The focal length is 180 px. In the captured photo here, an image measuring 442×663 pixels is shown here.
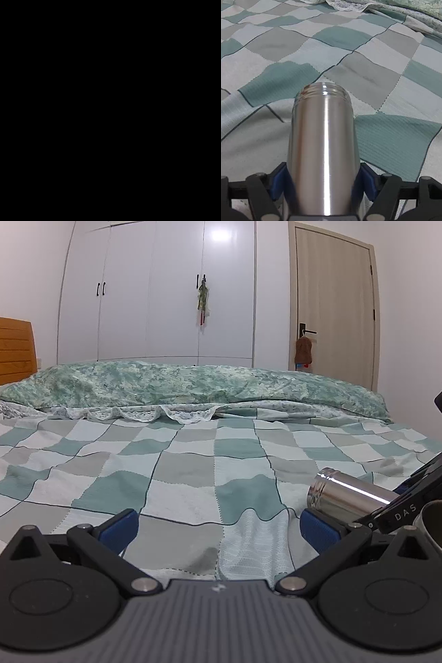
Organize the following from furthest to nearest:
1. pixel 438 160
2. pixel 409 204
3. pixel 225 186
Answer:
1. pixel 438 160
2. pixel 409 204
3. pixel 225 186

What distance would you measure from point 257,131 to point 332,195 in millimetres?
125

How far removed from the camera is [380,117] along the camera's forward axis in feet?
0.72

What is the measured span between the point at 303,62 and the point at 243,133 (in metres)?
0.15

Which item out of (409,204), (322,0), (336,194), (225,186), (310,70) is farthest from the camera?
(322,0)

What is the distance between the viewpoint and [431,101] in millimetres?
263

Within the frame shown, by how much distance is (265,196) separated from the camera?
2.63 inches

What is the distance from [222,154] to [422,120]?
24.8cm

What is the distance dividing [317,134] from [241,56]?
0.27m

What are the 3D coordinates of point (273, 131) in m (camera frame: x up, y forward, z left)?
(-0.023, 0.188, 0.064)

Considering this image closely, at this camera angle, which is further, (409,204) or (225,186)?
(409,204)

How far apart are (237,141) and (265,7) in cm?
55.5

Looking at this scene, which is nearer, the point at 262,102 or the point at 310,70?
the point at 262,102

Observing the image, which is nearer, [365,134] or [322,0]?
[365,134]

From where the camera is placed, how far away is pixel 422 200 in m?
0.07

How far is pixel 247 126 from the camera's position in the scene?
0.606 ft

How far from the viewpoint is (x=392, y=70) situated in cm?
30.9

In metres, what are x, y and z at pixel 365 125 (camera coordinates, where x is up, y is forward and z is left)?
(-0.018, 0.210, -0.040)

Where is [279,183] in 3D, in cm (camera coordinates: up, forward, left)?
(-4.4, 9.9, 3.2)

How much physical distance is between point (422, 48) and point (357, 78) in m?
0.26

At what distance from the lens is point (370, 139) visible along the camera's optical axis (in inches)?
7.81

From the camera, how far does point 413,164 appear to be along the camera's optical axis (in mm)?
180

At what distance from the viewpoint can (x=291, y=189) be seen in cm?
10.1
